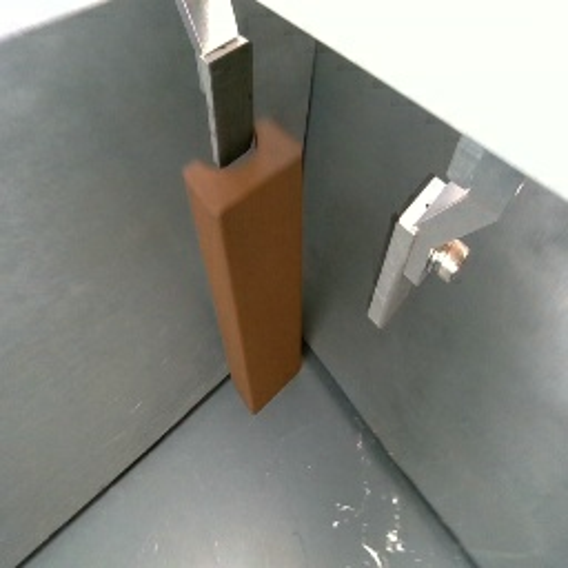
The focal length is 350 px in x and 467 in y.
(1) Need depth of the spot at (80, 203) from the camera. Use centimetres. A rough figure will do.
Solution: approximately 22 centimetres
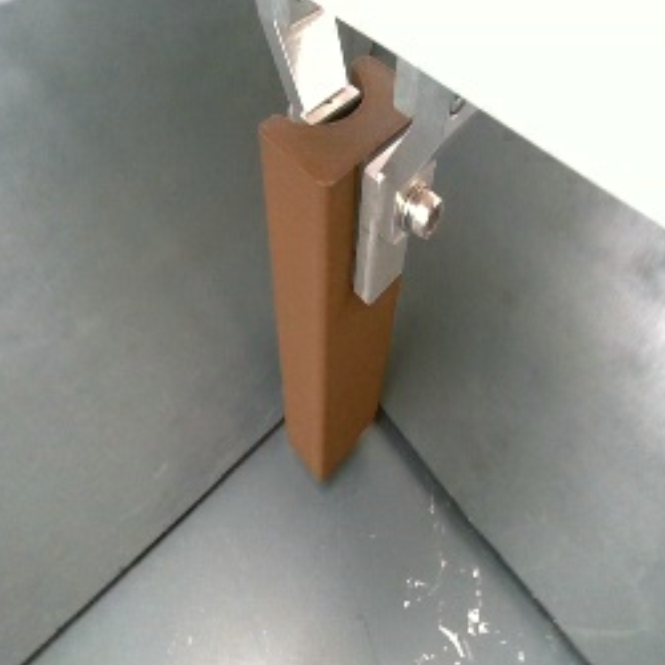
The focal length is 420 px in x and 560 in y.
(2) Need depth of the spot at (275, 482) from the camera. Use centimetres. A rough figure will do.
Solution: approximately 25 centimetres
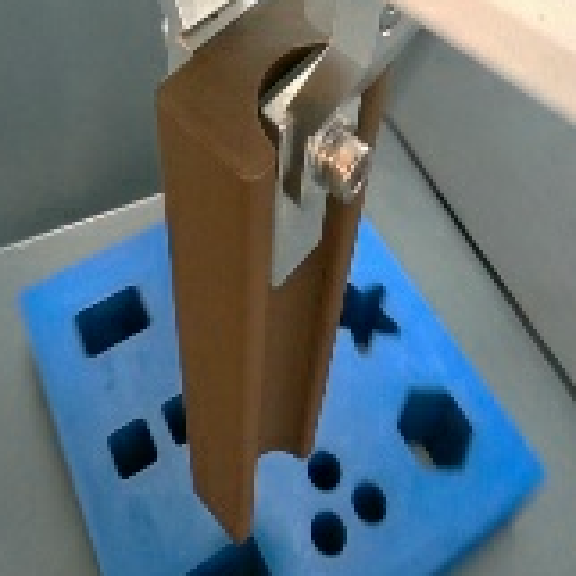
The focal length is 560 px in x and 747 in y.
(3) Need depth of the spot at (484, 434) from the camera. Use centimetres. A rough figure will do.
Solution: approximately 32 centimetres
